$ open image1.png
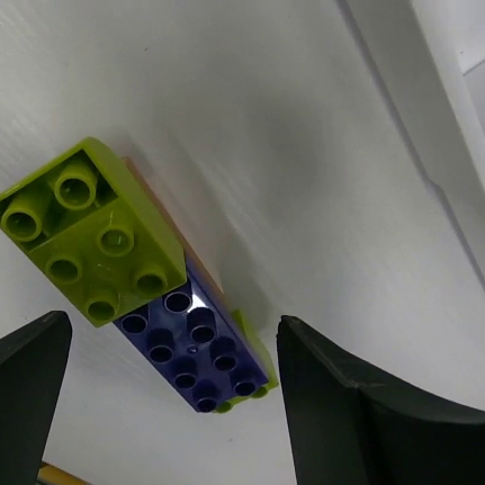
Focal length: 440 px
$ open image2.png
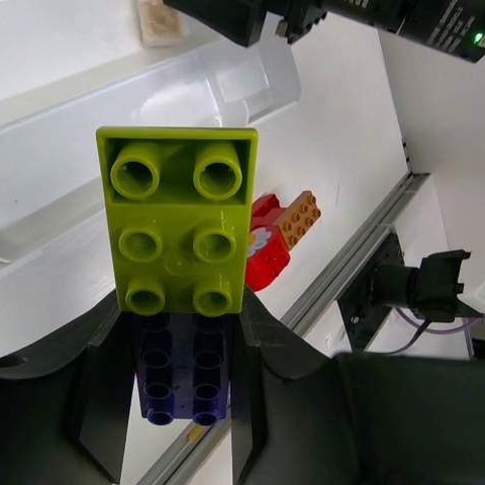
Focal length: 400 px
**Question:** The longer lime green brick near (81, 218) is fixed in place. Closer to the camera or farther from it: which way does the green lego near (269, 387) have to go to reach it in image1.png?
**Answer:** closer

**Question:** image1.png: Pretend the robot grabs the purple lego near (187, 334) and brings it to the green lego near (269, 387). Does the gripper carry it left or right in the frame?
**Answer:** right

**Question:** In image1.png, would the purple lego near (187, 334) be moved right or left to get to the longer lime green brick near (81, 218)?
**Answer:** left

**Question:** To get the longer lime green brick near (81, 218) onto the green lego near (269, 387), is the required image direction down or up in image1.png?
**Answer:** down

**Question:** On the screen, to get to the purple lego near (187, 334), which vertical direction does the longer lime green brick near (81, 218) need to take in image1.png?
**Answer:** down

